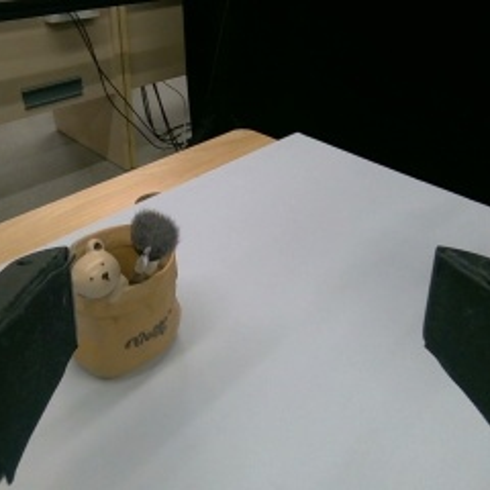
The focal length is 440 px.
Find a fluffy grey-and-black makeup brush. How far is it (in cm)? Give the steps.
Pixel: (154, 229)
Edge pixels: (133, 247), (174, 247)
Apparent span = 174 - 133 = 41 px
True span ~ 2.1 cm
Distance from the camera = focal length * true span / apparent span = 440 * 2.1 / 41 = 22.5 cm
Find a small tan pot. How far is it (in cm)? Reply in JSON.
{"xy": [129, 321], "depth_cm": 27.9}
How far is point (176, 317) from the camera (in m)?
0.320
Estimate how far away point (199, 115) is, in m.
1.548
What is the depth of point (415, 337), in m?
0.340
